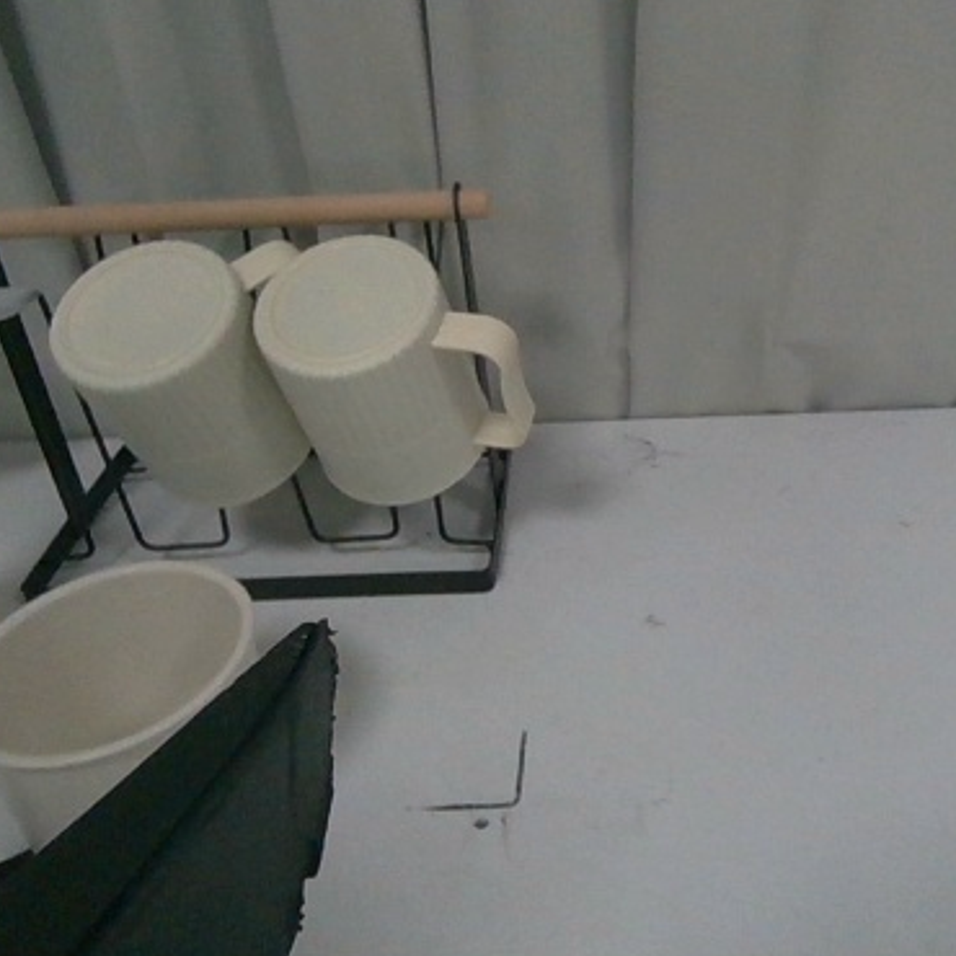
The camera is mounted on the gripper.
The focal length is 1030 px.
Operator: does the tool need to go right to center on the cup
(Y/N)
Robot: N
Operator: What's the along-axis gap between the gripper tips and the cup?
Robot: 0.192 meters
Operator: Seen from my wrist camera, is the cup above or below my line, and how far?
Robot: 0.215 meters down
